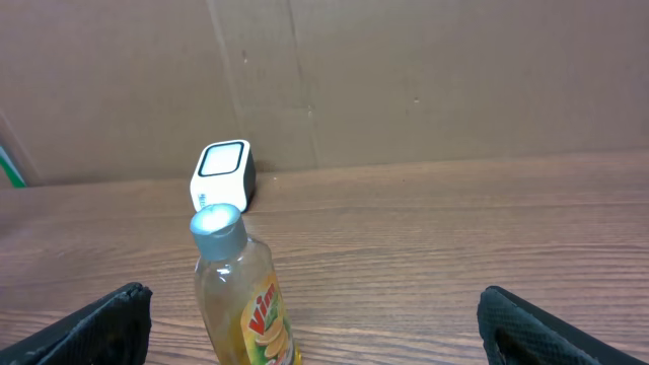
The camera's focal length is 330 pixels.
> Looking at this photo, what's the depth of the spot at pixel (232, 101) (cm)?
Close to 63.5 centimeters.
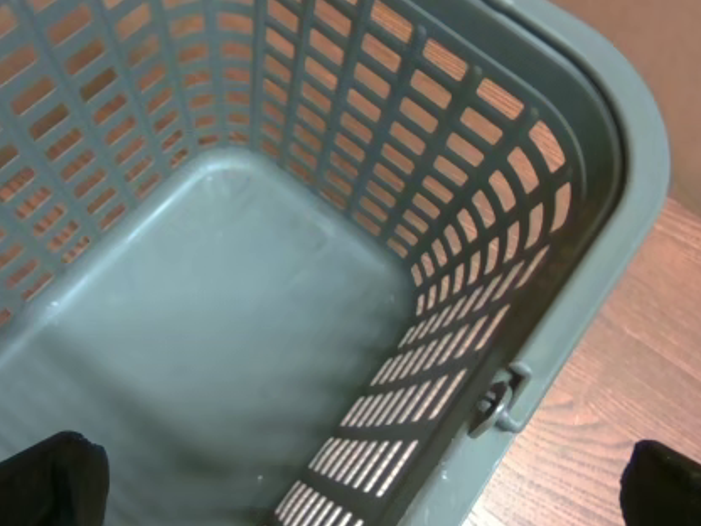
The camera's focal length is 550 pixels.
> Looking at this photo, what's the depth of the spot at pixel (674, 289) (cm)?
Close to 53.3 centimeters.
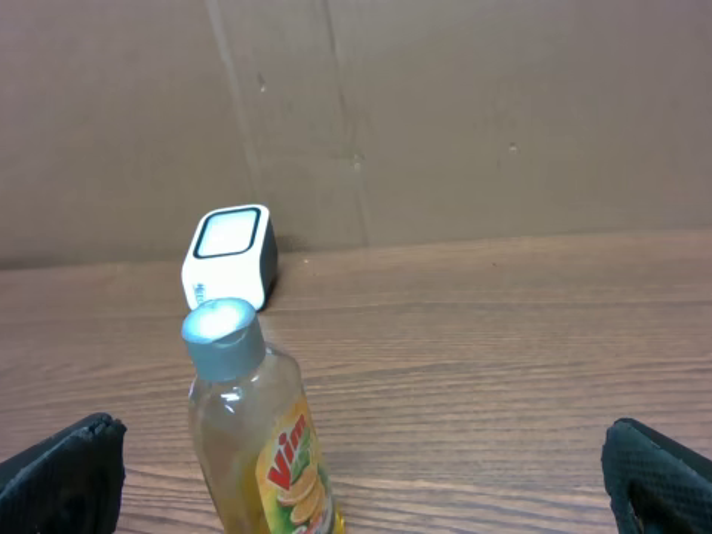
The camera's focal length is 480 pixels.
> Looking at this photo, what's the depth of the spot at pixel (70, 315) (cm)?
Close to 62.5 centimeters.
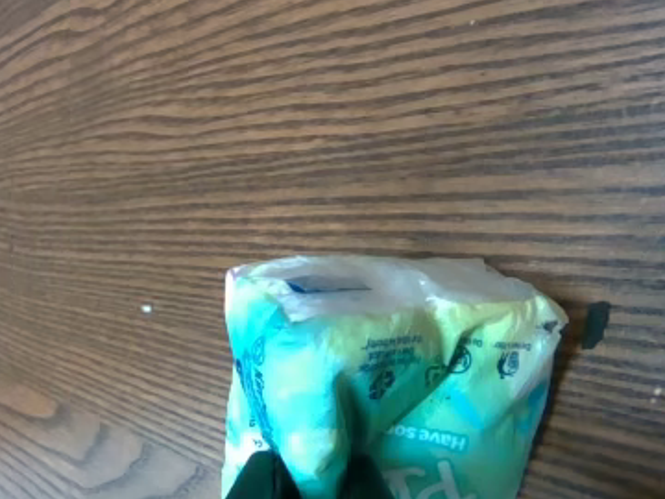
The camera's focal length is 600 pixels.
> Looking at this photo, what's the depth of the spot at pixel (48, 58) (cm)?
Close to 24.0 centimeters.
